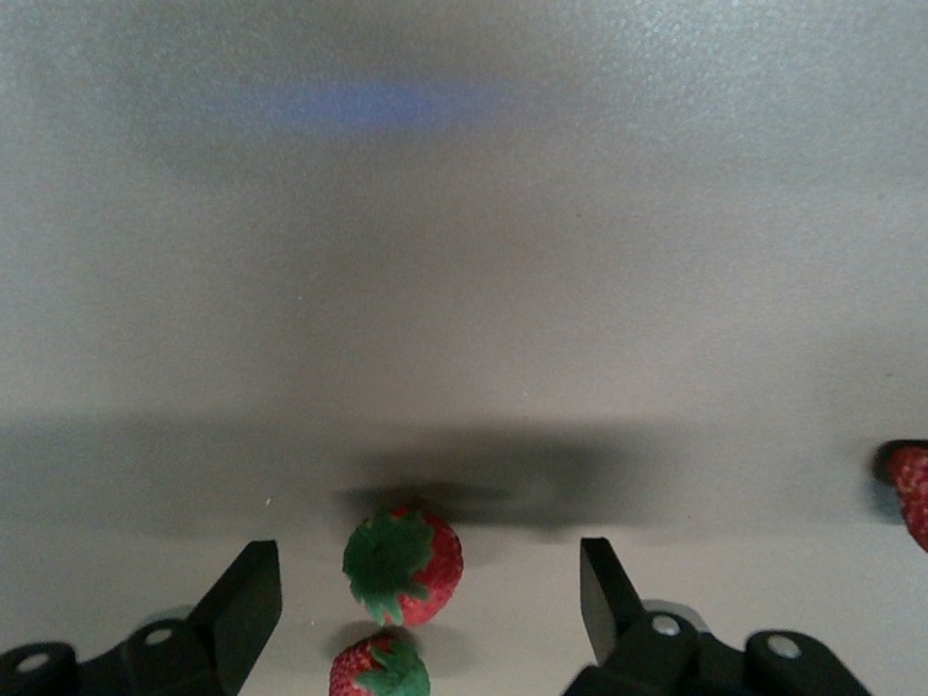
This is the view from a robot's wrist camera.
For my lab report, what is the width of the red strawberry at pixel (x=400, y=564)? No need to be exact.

3 cm.

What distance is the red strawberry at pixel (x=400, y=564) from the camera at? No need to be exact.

15 cm.

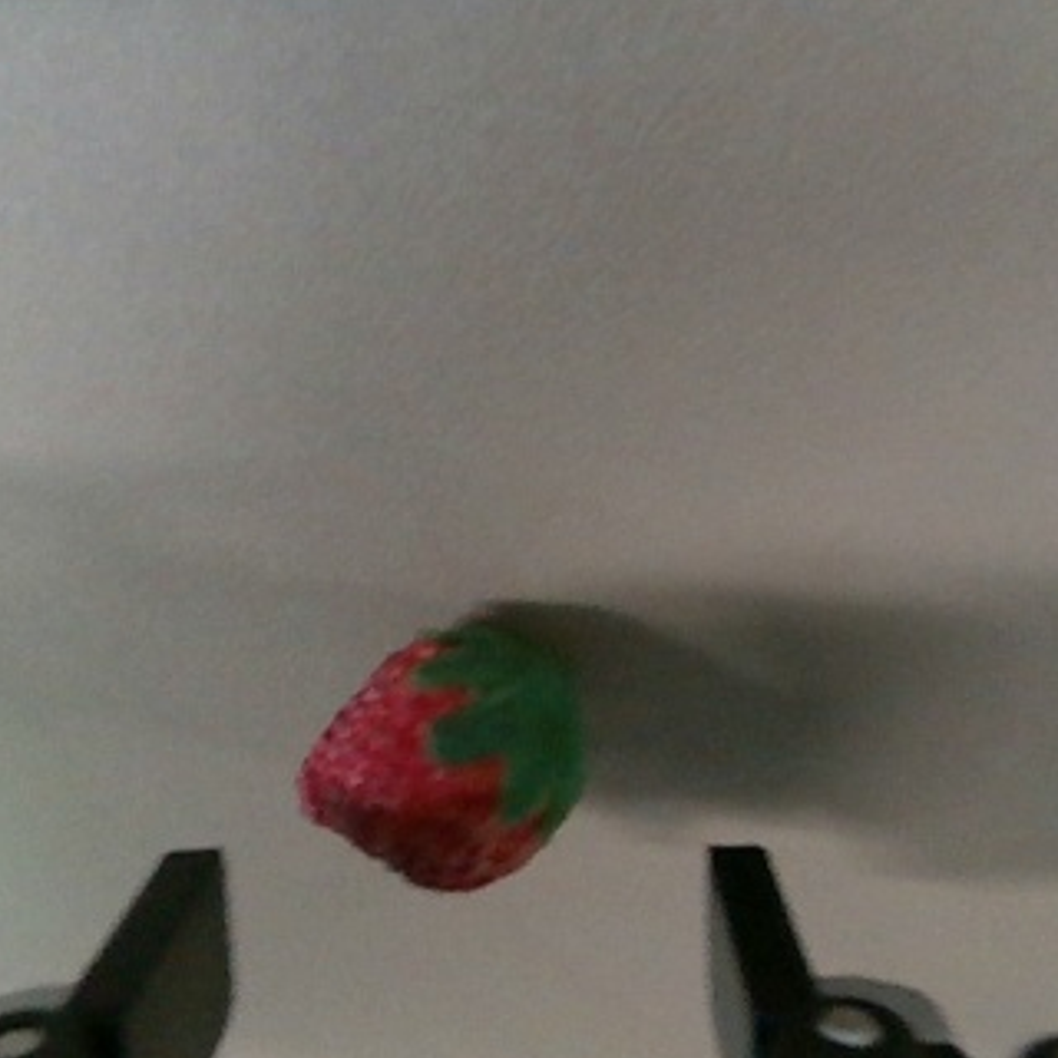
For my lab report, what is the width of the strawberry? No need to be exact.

3 cm.

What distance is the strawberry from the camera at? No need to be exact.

15 cm.

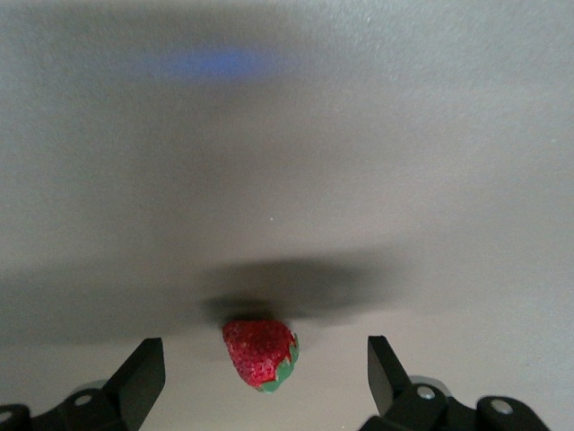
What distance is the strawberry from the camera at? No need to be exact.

16 cm.

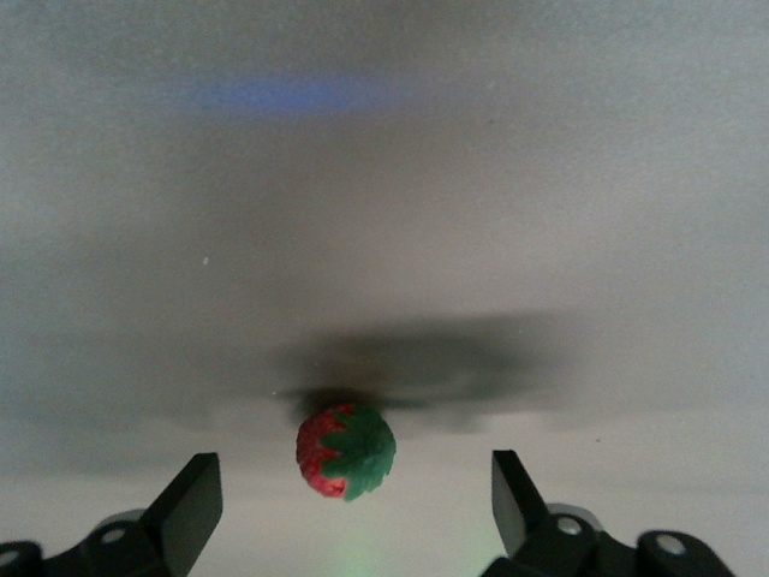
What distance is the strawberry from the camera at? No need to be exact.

15 cm.

